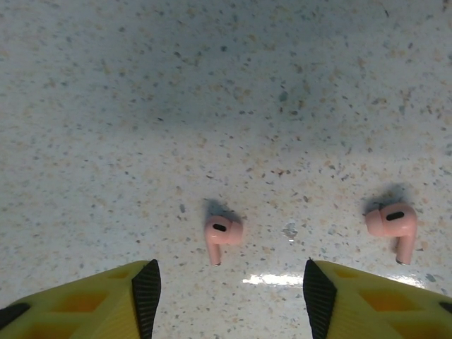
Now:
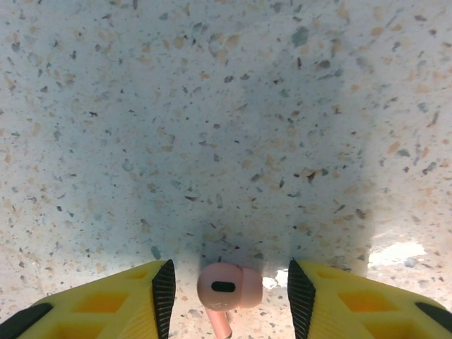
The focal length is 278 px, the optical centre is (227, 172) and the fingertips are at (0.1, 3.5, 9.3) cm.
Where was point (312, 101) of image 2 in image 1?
[285, 131]
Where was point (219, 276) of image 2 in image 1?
[217, 222]
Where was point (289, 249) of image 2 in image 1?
[263, 215]
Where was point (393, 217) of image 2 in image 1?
[323, 203]
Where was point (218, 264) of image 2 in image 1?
[219, 217]
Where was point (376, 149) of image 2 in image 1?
[317, 163]
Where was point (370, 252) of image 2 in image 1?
[309, 223]
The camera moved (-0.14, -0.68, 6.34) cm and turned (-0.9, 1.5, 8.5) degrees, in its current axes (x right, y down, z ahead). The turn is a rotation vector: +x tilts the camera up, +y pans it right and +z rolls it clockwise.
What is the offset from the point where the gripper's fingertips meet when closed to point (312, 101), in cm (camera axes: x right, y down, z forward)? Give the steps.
Match in image 1: (285, 131)
Lens distortion: small
Without the rotation = (285, 131) rotated by (0.9, -1.5, -8.5) degrees = (271, 119)
Disparity in x = 271 - 312 = -41 px
Pixels from centre = 271 - 227 = 44 px
Depth = (focal length * move right - pixels from centre * move ahead) / disparity = (278 * (-0.14) - 44 * 6.34) / (-41) = (-38.92 - 278.96) / (-41) = -317.88 / (-41) = 7.8 cm
Right of the camera = (x - centre x) * depth / focal length = (312 - 227) * 7.8 / 278 = 2.4 cm
Down from the camera = (y - centre y) * depth / focal length = (101 - 172) * 7.8 / 278 = -2.0 cm
From the fingertips = (right, down, depth) - fingertips = (2.4, -2.0, 7.8) - (0.1, 3.5, 9.3) = (2.3, -5.5, -1.5) cm
Would closing now pinch that exact spot? no
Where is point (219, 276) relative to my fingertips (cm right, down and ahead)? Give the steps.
Match in image 1: (217, 222)
Lens distortion: small
Without the rotation = (217, 222) rotated by (0.9, -1.5, -8.5) degrees = (217, 219)
Disparity in y = 219 - 276 = -57 px
Pixels from centre = 219 - 172 = 47 px
Depth = (focal length * move down - pixels from centre * move ahead) / disparity = (278 * (-0.68) - 47 * 6.34) / (-57) = (-189.04 - 297.98) / (-57) = -487.02 / (-57) = 8.5 cm
Right of the camera = (x - centre x) * depth / focal length = (219 - 227) * 8.5 / 278 = -0.2 cm
Down from the camera = (y - centre y) * depth / focal length = (276 - 172) * 8.5 / 278 = 3.2 cm
From the fingertips = (right, down, depth) - fingertips = (-0.2, 3.2, 8.5) - (0.1, 3.5, 9.3) = (-0.3, -0.3, -0.8) cm
Would closing now pinch that exact spot? yes
